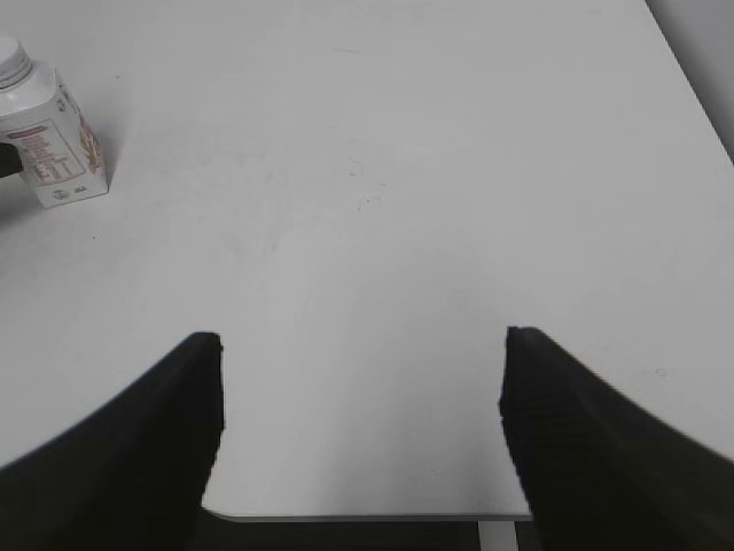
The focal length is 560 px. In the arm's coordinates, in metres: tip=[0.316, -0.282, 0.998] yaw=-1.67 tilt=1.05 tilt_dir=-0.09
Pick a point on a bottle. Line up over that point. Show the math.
Bottle: pixel (49, 138)
Where the gripper would land: (368, 548)
Error right in the picture ≈ -0.216 m
Error up in the picture ≈ 0.249 m
Picture right, in the arm's axes = (cos(yaw), sin(yaw)) = (cos(-1.67), sin(-1.67)) = (-0.099, -0.995)
Picture up, in the arm's axes = (-sin(yaw), cos(yaw)) = (0.995, -0.099)
Move = error right · picture right + error up · picture up = -0.216 · (-0.099, -0.995) + 0.249 · (0.995, -0.099) = (0.269, 0.190) m
New position = tip + move = (0.316, -0.282) + (0.269, 0.190) = (0.585, -0.092) m
Length of the move = √(0.269² + 0.190²) = 0.329 m
Lined up to begin with (within 0.02 m)? 0.329 ≥ 0.02, so no
